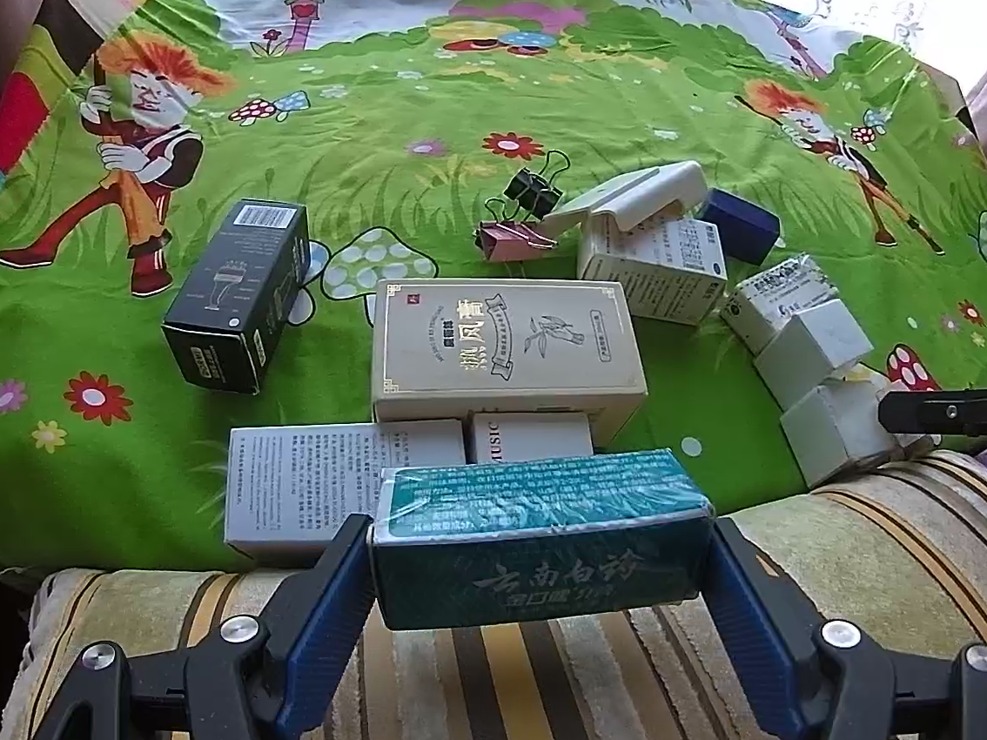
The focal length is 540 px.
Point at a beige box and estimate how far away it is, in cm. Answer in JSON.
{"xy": [458, 346], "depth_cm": 18.5}
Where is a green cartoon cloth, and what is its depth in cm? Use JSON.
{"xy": [380, 82], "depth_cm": 36.5}
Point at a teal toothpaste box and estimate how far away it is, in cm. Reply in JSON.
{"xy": [511, 541], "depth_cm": 9.7}
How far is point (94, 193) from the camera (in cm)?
23.5
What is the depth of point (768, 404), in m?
0.26
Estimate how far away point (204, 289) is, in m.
0.19
